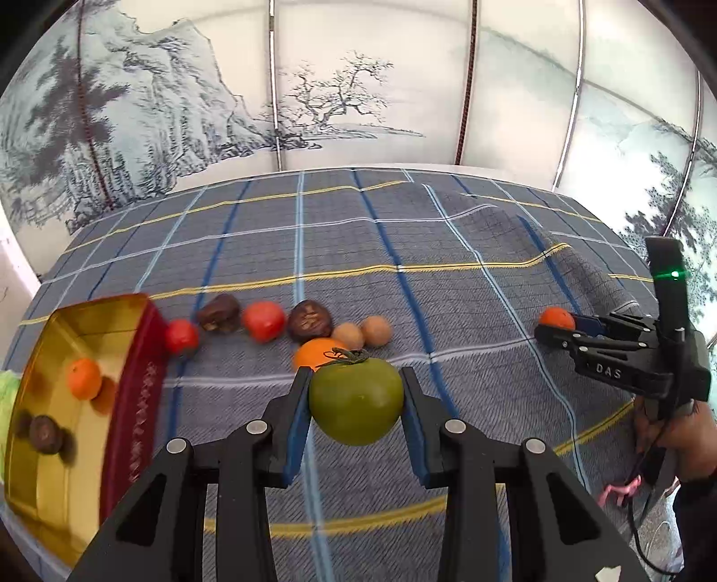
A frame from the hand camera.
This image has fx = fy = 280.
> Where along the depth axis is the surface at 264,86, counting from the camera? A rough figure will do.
46 cm
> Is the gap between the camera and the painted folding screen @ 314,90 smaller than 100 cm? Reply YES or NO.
YES
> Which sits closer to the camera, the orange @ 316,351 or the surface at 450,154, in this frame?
the orange @ 316,351
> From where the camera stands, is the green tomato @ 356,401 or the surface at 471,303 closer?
the green tomato @ 356,401
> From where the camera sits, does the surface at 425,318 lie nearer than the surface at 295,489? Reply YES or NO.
NO
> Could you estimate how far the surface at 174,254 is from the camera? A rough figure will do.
31 cm
